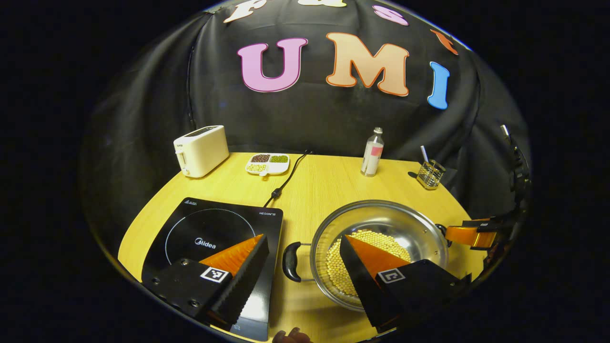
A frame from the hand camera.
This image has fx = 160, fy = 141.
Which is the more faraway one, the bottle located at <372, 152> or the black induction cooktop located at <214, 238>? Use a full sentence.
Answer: From the camera's viewpoint, the farther of the bottle located at <372, 152> and the black induction cooktop located at <214, 238> is the bottle.
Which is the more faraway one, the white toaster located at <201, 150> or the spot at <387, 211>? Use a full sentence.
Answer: From the camera's viewpoint, the farther of the white toaster located at <201, 150> and the spot at <387, 211> is the white toaster located at <201, 150>.
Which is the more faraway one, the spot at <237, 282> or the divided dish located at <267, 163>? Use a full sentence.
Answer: From the camera's viewpoint, the farther of the spot at <237, 282> and the divided dish located at <267, 163> is the divided dish located at <267, 163>.
